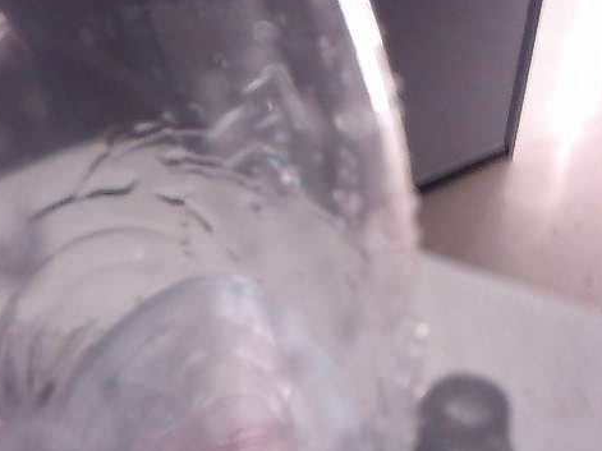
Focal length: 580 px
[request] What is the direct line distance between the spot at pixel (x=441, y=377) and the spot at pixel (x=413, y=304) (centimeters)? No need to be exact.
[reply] Around 6 centimeters, point to point.
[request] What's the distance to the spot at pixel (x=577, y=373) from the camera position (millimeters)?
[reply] It's roughly 290 millimeters from the lens.
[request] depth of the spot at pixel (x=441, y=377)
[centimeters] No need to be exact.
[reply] Roughly 29 centimeters.
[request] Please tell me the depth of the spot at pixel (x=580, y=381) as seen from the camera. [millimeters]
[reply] Roughly 286 millimeters.
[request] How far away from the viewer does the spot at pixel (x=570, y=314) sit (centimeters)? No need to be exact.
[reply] 33 centimeters or so.
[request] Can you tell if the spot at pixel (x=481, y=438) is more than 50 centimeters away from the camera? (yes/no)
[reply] no
